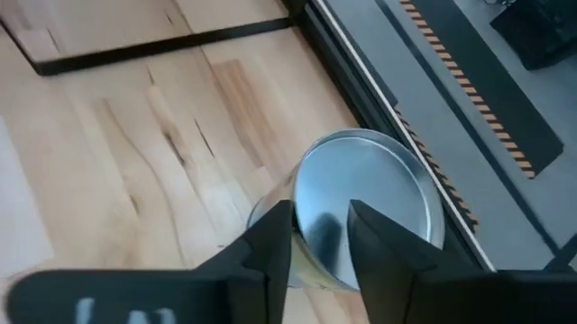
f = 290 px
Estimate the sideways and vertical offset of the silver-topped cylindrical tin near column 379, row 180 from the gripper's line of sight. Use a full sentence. Relative to where the gripper currently aims, the silver-topped cylindrical tin near column 379, row 180 lies 2.5 cm right and 0.7 cm up.
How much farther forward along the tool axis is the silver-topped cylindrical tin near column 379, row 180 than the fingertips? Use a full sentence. The forward distance from the fingertips along the tool axis to the silver-topped cylindrical tin near column 379, row 180 is 1.5 cm.
